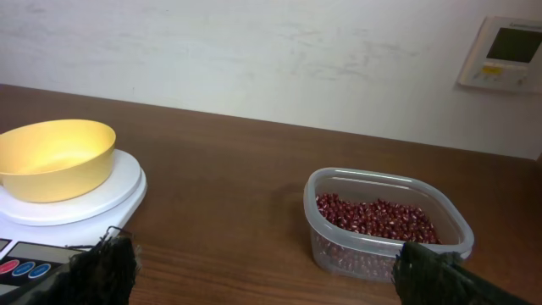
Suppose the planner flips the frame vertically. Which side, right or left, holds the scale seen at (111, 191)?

Left

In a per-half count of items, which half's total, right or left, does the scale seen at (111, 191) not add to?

Right

